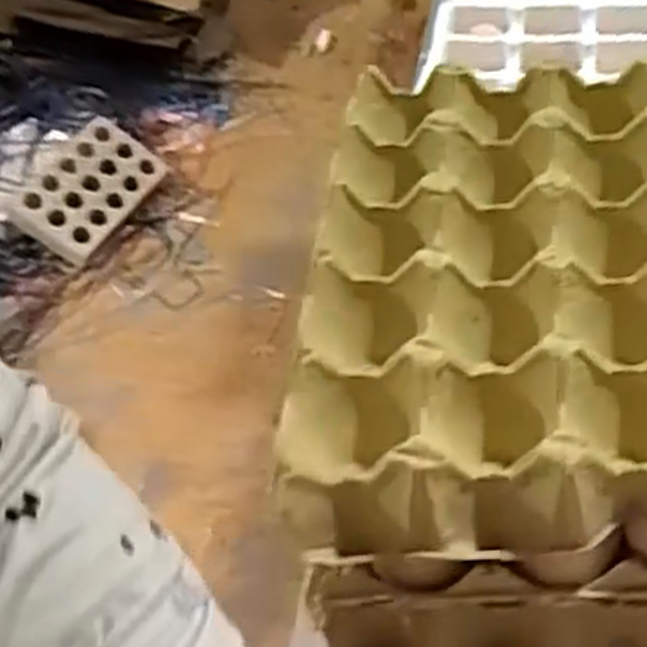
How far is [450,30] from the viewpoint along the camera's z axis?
85.0cm

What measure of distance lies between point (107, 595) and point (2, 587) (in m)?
0.024

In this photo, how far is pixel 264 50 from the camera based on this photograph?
2790 mm

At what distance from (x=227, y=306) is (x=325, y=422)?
1.822 meters

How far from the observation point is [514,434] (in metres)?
0.372

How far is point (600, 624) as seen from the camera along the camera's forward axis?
1.275 ft

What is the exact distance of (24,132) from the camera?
8.588 feet

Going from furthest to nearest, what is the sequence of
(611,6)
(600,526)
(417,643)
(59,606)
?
(611,6)
(417,643)
(600,526)
(59,606)

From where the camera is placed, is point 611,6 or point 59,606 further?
point 611,6

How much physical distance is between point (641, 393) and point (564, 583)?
77 mm

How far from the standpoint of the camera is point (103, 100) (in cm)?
273.8

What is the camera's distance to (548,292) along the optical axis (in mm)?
401

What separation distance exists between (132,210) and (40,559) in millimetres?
2149

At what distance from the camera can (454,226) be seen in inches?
17.90

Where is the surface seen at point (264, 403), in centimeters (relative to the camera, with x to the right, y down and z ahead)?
(-10.2, 14.8, 189.5)

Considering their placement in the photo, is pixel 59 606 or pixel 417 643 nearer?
pixel 59 606

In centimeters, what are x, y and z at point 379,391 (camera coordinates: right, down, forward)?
(2.2, 2.6, 38.3)

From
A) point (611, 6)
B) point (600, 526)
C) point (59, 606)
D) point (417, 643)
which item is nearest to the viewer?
point (59, 606)

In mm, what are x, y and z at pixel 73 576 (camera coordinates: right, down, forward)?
(-60, 63, 261)

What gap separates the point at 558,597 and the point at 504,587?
0.020 meters

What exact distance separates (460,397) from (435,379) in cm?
1.4

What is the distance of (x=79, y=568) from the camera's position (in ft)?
0.865

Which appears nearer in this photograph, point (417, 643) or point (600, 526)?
point (600, 526)
